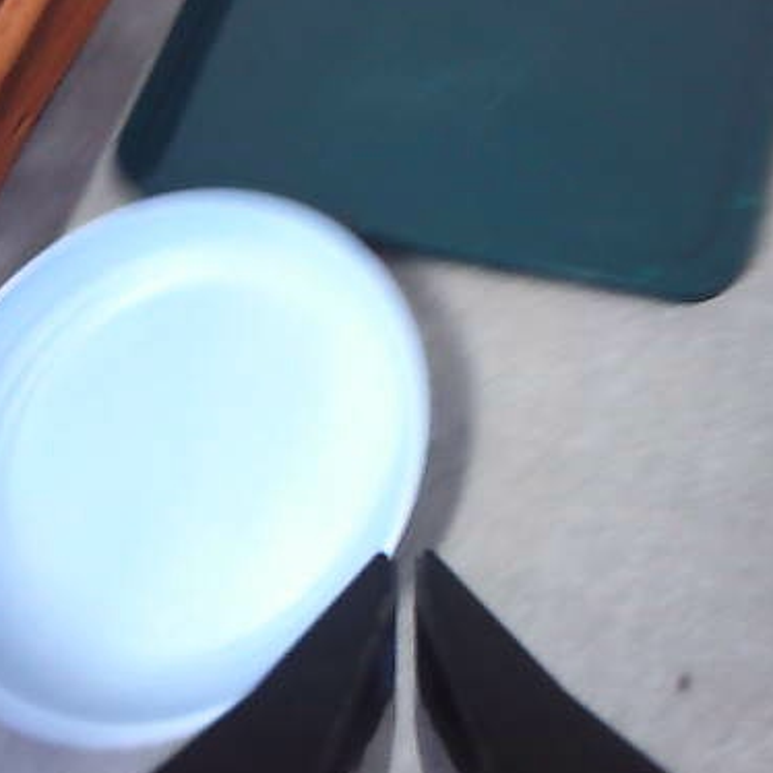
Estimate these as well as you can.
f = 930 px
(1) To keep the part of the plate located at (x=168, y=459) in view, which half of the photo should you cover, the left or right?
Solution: right
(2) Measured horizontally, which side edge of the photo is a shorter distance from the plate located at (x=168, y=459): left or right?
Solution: left
